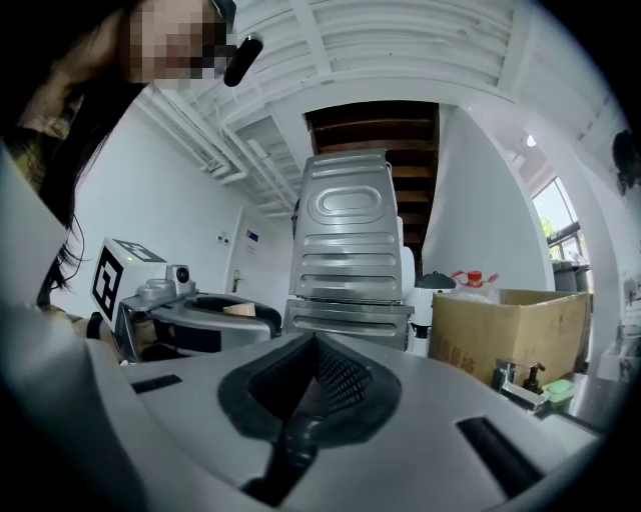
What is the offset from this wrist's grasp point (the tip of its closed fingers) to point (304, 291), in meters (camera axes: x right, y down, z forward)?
(-0.045, 0.079, 0.514)

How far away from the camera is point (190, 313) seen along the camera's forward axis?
9.5 cm

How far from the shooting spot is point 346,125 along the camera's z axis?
3.641 ft

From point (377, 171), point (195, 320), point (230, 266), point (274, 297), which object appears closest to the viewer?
point (195, 320)

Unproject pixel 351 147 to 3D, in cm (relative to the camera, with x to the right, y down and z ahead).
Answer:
(33.0, -110.8, 127.4)

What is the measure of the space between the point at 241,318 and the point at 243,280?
233.2 centimetres

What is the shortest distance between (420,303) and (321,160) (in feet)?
3.912

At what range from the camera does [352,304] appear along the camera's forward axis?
557 millimetres

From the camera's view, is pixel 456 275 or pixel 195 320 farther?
pixel 456 275

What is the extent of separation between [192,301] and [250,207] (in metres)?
2.530

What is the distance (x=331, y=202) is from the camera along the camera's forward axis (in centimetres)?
69.0

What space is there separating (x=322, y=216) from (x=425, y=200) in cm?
141.4

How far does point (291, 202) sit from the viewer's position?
7.532 ft

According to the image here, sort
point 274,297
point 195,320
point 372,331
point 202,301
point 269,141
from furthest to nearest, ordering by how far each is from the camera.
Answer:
1. point 274,297
2. point 269,141
3. point 372,331
4. point 202,301
5. point 195,320

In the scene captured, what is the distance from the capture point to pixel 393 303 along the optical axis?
523mm

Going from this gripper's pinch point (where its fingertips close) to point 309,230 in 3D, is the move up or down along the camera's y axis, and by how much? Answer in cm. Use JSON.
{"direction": "up", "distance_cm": 18.7}

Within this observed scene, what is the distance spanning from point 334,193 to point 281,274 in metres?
2.667

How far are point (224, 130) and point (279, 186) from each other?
1017mm

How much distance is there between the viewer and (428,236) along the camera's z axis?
68.44 inches

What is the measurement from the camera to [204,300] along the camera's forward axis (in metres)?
0.140

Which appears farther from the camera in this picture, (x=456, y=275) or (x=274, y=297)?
(x=274, y=297)

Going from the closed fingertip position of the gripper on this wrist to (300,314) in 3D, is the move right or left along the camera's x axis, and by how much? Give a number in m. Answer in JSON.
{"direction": "left", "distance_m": 0.061}

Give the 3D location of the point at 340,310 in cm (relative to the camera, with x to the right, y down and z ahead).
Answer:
(8.7, 19.6, 56.4)

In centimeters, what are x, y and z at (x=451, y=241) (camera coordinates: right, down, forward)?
(132.6, -18.2, 121.2)

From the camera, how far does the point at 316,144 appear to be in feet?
4.337

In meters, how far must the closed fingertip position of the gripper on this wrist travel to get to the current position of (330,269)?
0.512

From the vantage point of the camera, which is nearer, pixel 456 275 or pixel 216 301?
pixel 216 301
